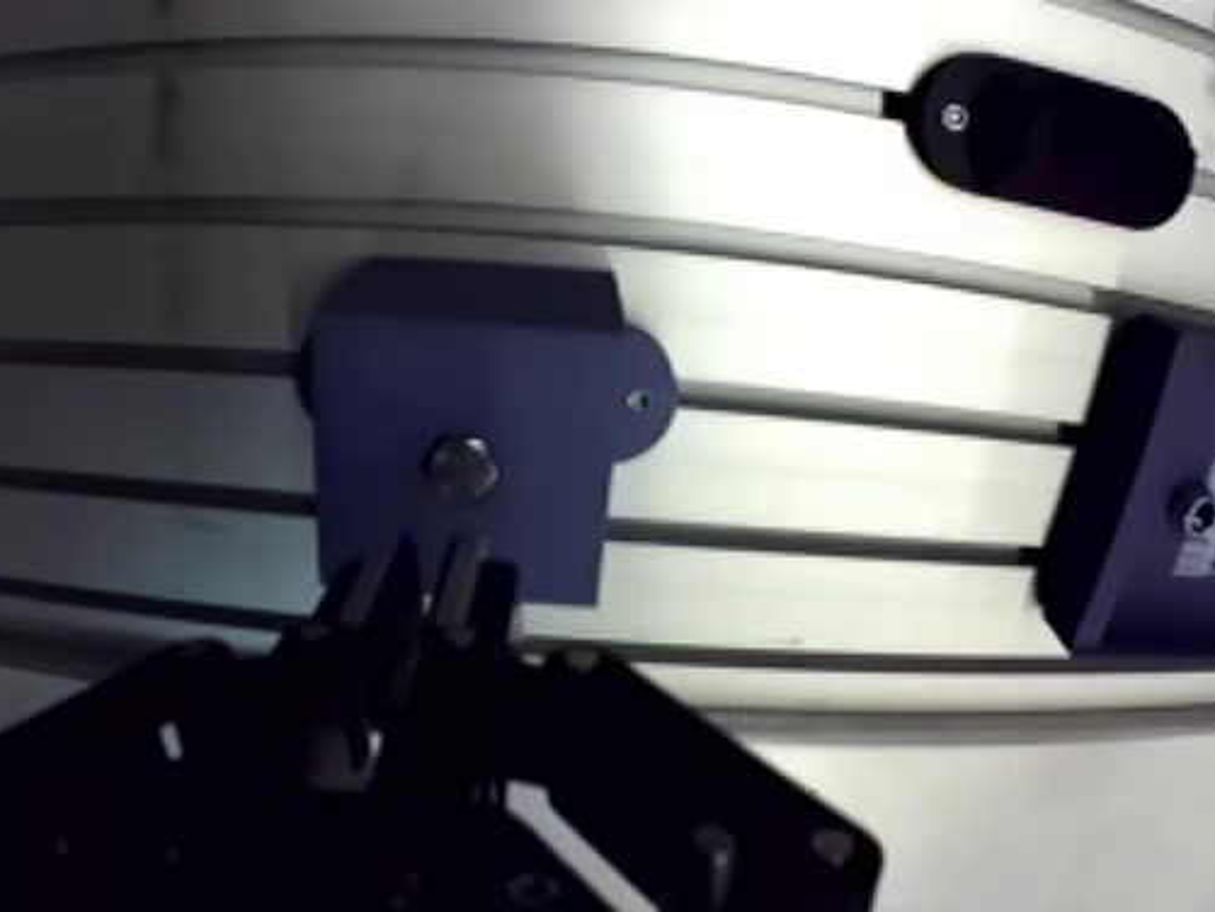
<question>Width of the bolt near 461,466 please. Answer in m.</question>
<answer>Roughly 0.018m.</answer>
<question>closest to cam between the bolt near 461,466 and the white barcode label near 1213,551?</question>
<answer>The bolt.</answer>
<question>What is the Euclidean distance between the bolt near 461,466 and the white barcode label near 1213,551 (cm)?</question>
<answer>Roughly 30.0cm.</answer>
